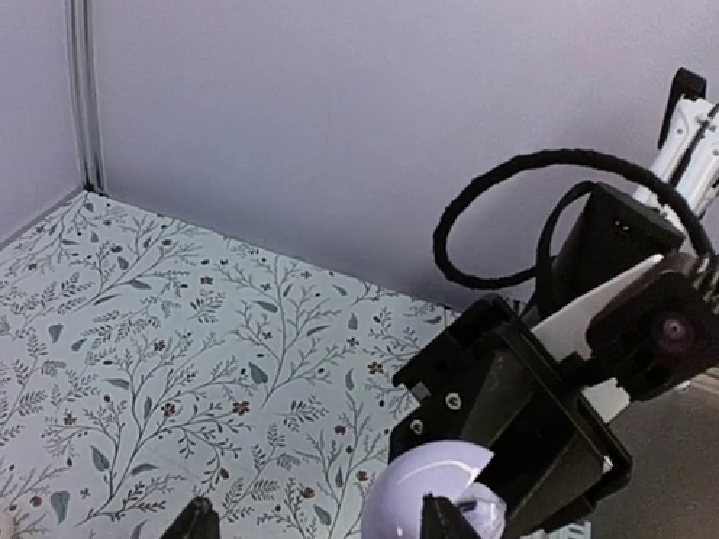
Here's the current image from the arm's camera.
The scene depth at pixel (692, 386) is 62.7 centimetres.
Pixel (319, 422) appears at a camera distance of 49.1 centimetres.
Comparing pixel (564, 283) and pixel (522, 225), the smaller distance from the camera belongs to pixel (564, 283).
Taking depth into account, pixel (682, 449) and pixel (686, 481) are 5.1 centimetres apart.
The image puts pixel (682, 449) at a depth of 52.9 centimetres.
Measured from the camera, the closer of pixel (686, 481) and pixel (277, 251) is pixel (686, 481).
